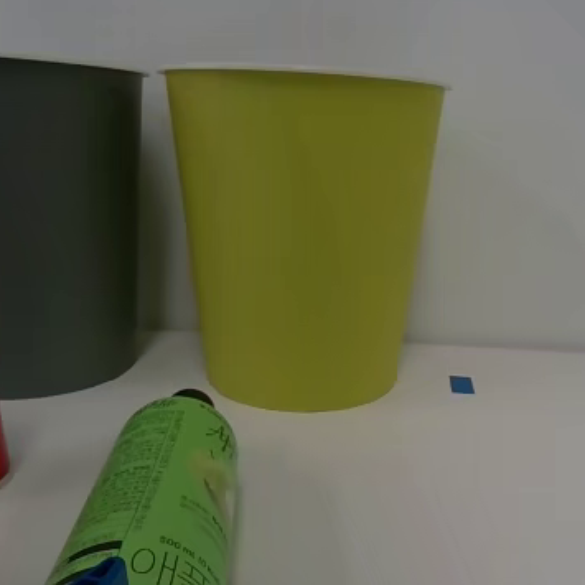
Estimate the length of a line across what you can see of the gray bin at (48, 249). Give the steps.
Physical span ~ 22.9 cm
Edge pixels: (59, 63), (59, 394)
Span in pixels = 394 - 63 = 331 px
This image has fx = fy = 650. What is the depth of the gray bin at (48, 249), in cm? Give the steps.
Distance = focal length * physical span / span in pixels = 650 * 22.9 / 331 = 45.0 cm
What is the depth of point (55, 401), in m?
0.474
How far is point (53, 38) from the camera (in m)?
0.542
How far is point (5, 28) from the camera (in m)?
0.539
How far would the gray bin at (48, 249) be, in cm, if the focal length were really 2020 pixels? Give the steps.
Distance = focal length * physical span / span in pixels = 2020 * 22.9 / 331 = 139.8 cm
